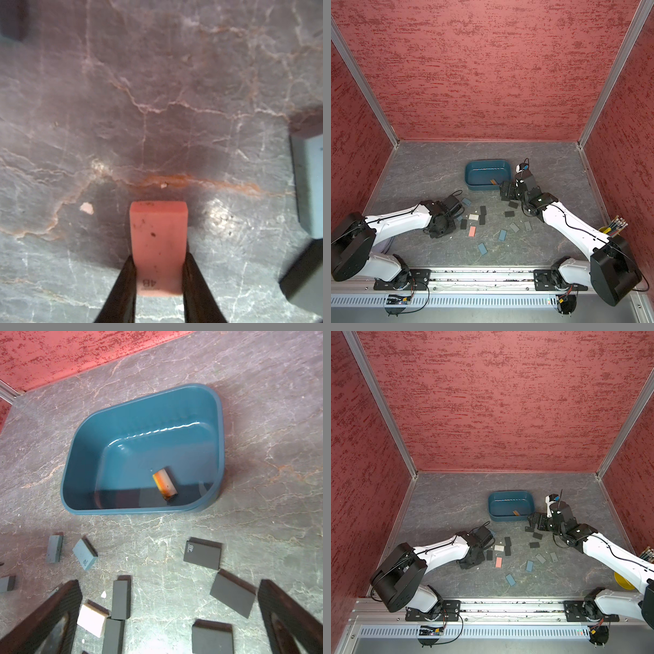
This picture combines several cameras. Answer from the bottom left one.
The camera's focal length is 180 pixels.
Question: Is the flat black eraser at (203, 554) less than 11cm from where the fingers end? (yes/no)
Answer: No

